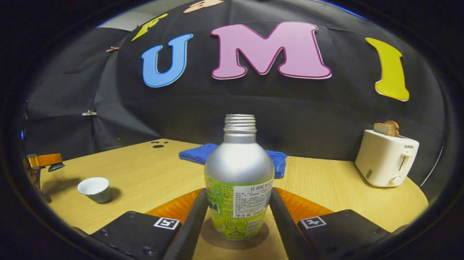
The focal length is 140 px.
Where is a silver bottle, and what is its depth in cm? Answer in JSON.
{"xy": [238, 166], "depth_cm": 10.4}
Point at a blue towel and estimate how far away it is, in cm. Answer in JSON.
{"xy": [195, 154], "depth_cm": 36.6}
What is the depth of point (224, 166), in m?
0.105
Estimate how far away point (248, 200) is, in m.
0.105
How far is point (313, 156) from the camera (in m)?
0.435
